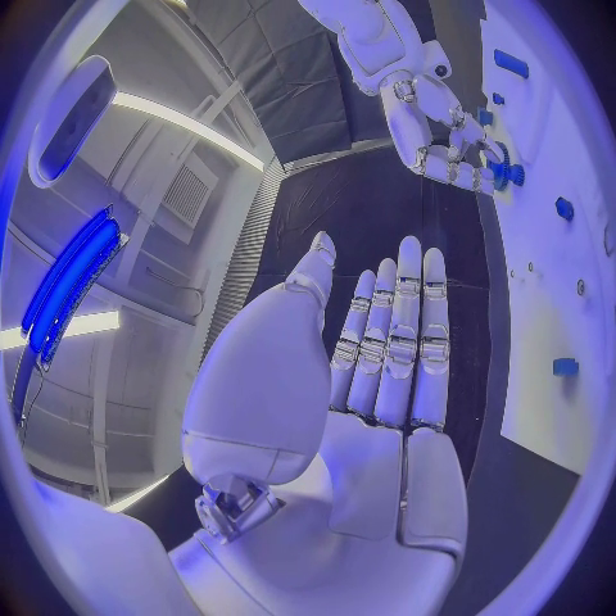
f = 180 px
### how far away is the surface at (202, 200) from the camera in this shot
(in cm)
about 173.9 centimeters

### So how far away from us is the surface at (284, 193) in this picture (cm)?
about 132.9 centimeters

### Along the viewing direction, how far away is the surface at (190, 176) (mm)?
about 1551 millimeters

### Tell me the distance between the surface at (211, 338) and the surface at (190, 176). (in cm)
about 155.1 centimeters

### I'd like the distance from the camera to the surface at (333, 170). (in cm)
about 106.6 centimeters

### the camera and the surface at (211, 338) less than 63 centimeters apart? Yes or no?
no

